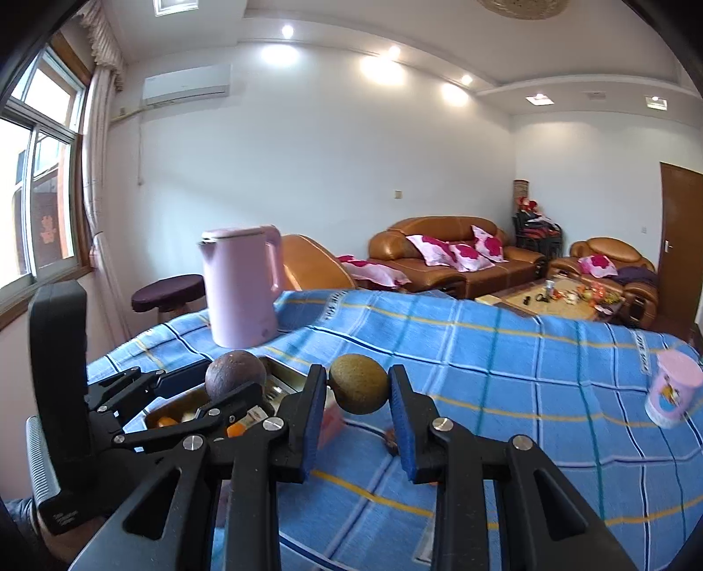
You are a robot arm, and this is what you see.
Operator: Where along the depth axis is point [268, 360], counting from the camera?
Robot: about 36 centimeters
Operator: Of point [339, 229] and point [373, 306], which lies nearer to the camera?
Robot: point [373, 306]
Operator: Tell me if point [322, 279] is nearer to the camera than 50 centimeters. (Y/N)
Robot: N
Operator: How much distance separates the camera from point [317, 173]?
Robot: about 227 centimeters
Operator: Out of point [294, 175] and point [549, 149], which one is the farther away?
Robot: point [549, 149]
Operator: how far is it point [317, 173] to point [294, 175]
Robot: about 22 centimeters
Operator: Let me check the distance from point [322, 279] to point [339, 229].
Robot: about 146 centimeters
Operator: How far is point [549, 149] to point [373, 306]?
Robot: about 449 centimeters
